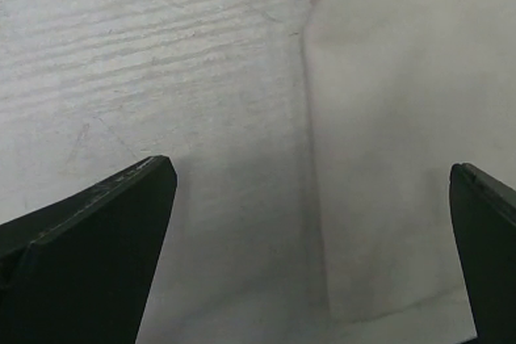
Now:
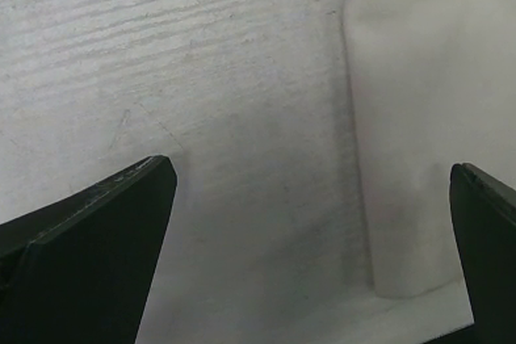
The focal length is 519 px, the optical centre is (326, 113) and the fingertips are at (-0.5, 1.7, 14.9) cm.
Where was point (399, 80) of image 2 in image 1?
[359, 102]
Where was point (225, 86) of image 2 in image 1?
[185, 103]
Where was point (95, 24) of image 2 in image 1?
[58, 39]
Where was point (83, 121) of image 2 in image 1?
[41, 134]
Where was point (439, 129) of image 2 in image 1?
[399, 151]
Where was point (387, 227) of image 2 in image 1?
[345, 249]
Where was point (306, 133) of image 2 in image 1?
[266, 152]
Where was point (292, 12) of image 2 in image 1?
[254, 33]
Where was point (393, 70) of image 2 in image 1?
[353, 91]
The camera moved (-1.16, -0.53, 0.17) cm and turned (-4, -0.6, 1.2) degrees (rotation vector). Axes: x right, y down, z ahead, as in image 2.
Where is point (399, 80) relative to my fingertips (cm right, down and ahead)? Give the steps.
Match in image 1: (359, 102)
Lens distortion: small
With the camera's turn undone = (359, 102) rotated by (4, 0.6, -1.2) degrees = (364, 65)
Disparity in x = 364 - 399 = -35 px
Pixels from centre = 364 - 326 = 38 px
Depth = (focal length * move right - pixels from centre * move ahead) / disparity = (519 * (-1.16) - 38 * 0.17) / (-35) = (-602.04 - 6.46) / (-35) = -608.5 / (-35) = 17.4 cm
Right of the camera = (x - centre x) * depth / focal length = (399 - 326) * 17.4 / 519 = 2.4 cm
Down from the camera = (y - centre y) * depth / focal length = (80 - 113) * 17.4 / 519 = -1.1 cm
From the fingertips = (right, down, depth) - fingertips = (2.4, -1.1, 17.4) - (-0.5, 1.7, 14.9) = (2.9, -2.8, 2.5) cm
Would closing now pinch that exact spot? no
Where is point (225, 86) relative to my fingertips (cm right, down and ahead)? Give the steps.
Match in image 1: (185, 103)
Lens distortion: small
With the camera's turn undone = (185, 103) rotated by (4, 0.6, -1.2) degrees = (190, 70)
Disparity in x = 190 - 225 = -35 px
Pixels from centre = 190 - 326 = -136 px
Depth = (focal length * move right - pixels from centre * move ahead) / disparity = (519 * (-1.16) - (-136) * 0.17) / (-35) = (-602.04 - (-23.12)) / (-35) = -578.92 / (-35) = 16.5 cm
Right of the camera = (x - centre x) * depth / focal length = (225 - 326) * 16.5 / 519 = -3.2 cm
Down from the camera = (y - centre y) * depth / focal length = (86 - 113) * 16.5 / 519 = -0.9 cm
From the fingertips = (right, down, depth) - fingertips = (-3.2, -0.9, 16.5) - (-0.5, 1.7, 14.9) = (-2.7, -2.6, 1.6) cm
Would closing now pinch that exact spot? no
